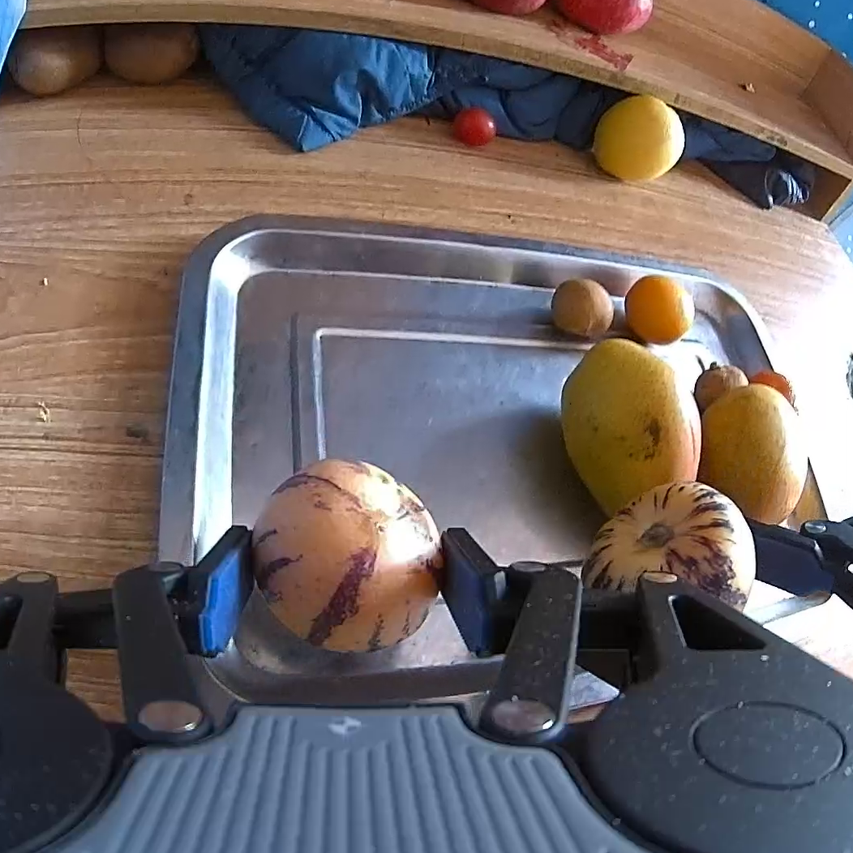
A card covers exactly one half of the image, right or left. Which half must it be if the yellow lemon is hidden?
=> right
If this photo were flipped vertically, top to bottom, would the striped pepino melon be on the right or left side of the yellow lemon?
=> left
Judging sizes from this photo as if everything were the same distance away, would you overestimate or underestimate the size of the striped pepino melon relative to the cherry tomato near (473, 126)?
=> overestimate
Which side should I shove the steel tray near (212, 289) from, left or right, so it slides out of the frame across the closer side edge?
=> right
